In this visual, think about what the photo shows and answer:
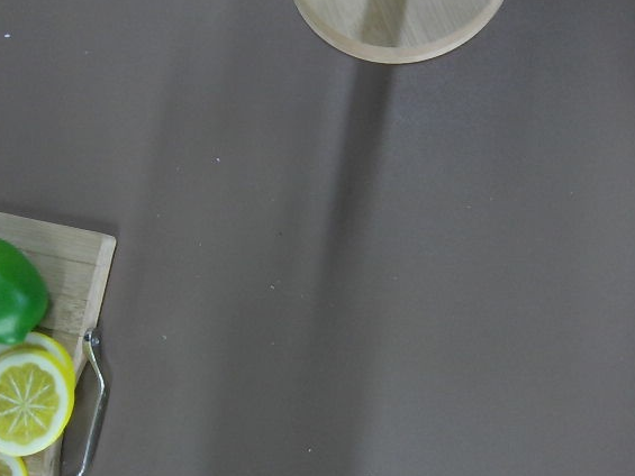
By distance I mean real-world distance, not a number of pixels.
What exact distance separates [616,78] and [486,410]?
8.49 inches

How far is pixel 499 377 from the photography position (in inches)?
11.82

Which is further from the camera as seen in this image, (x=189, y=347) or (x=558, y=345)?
(x=189, y=347)

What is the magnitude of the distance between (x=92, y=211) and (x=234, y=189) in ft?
0.31

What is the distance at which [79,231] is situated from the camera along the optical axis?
0.32 m

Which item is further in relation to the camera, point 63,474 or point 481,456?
point 63,474

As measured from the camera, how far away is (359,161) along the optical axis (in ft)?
1.06

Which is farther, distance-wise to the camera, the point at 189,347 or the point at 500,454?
the point at 189,347

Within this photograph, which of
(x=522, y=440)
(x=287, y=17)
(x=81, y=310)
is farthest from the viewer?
(x=287, y=17)

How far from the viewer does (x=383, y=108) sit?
1.072 feet

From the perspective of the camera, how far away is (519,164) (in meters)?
0.31

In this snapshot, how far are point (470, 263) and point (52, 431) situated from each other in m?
0.26

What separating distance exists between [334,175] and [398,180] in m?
0.04

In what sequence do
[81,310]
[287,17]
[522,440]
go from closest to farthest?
[522,440] < [81,310] < [287,17]

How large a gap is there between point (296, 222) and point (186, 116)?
10.1cm

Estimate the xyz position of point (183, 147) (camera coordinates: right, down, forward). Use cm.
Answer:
(-8.6, -5.8, 33.8)

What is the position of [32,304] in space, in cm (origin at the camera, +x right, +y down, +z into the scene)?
(-16.0, 3.8, 29.4)

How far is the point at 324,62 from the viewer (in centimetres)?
33.5

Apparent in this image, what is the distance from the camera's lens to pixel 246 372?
12.47 inches

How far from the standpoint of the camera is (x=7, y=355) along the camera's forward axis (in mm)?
304

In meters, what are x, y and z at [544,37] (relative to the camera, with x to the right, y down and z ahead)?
(0.141, -0.125, 0.321)

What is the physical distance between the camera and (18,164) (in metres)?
0.35

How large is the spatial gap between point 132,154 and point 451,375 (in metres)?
0.24
